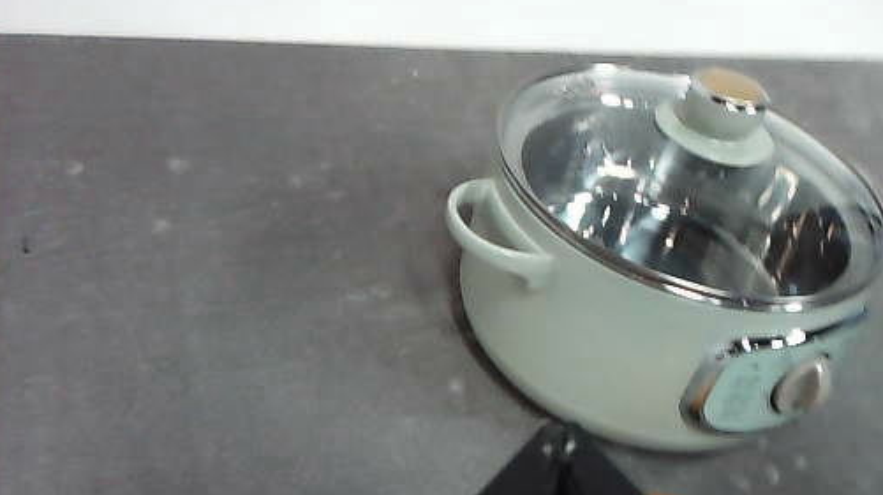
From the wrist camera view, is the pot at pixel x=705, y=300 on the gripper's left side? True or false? false
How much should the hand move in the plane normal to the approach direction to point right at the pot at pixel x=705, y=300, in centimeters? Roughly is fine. right: 7 centimeters, then down: 7 centimeters
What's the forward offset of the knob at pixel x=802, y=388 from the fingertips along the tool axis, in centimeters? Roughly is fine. 25 centimeters
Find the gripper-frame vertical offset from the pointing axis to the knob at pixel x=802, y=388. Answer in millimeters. down: 121 millimeters
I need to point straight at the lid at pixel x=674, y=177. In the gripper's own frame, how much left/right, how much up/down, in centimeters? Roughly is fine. right: 7 centimeters, then down: 3 centimeters
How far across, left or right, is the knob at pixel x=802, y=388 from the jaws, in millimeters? right: 125 millimeters
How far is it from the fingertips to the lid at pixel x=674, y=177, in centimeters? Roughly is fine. 35 centimeters
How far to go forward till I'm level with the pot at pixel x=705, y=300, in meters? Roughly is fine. 0.24 meters
